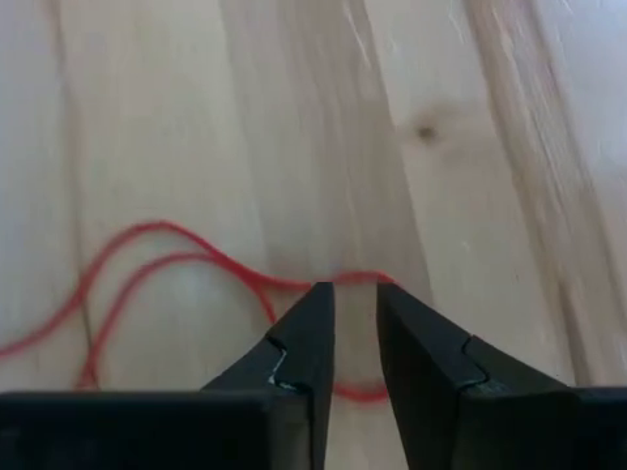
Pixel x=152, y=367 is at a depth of 11.5 cm.
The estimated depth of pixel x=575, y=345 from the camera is 12.4 cm.
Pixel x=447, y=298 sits 12.2 cm from the camera.
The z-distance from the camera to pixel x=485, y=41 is 13.1 cm.
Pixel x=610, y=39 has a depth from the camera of 13.4 cm.
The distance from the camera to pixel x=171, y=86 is 12.3 cm.
